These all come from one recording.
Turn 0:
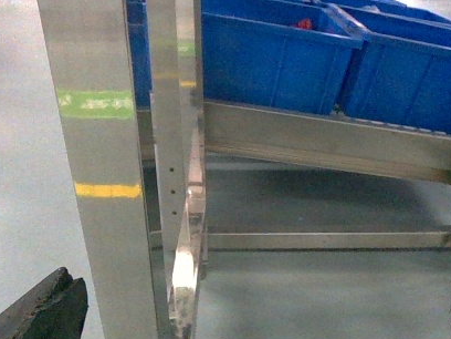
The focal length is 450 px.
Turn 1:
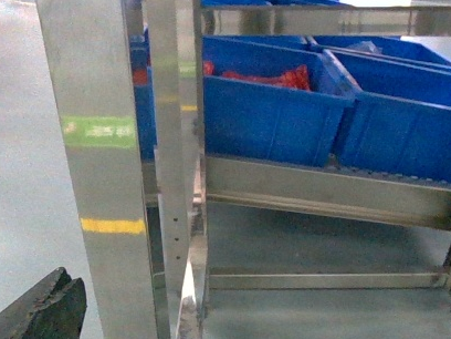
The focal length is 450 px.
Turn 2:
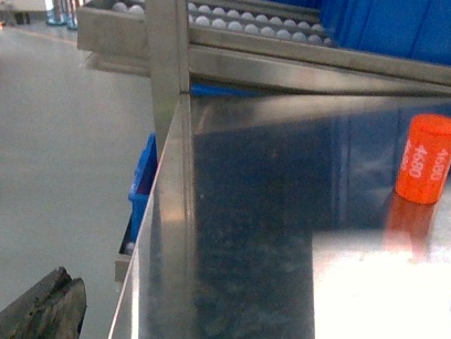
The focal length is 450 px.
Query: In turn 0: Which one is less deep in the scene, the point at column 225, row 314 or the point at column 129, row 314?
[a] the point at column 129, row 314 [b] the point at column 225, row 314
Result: [a]
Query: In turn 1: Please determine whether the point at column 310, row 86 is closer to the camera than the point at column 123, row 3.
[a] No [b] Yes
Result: [a]
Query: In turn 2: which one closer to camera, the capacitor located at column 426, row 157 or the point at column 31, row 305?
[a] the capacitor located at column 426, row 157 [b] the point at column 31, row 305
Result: [b]
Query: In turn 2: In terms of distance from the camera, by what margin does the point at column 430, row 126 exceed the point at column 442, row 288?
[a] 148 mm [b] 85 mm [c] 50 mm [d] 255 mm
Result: [b]
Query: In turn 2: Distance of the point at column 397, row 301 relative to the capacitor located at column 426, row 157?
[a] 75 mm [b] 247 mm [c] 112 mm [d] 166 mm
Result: [d]
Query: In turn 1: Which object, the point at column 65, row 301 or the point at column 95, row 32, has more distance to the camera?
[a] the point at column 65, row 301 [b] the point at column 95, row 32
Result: [b]
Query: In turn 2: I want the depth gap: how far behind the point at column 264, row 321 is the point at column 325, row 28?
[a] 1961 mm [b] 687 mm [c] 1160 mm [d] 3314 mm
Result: [b]
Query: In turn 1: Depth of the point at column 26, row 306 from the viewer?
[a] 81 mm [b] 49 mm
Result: [a]
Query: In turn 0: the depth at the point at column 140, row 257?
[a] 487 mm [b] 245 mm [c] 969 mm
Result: [b]
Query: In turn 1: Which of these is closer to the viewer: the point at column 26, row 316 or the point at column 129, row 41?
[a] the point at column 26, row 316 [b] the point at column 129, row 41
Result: [a]
